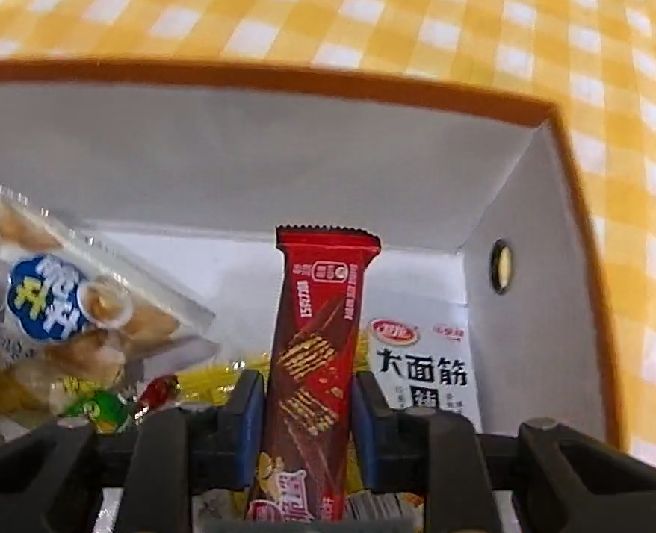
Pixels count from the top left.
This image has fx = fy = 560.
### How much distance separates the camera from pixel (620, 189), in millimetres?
314

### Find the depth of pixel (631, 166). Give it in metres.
0.324

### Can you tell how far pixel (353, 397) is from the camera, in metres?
0.135

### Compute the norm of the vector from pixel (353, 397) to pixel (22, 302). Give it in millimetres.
124

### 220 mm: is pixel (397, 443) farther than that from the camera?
No.

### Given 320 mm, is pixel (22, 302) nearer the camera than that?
Yes.

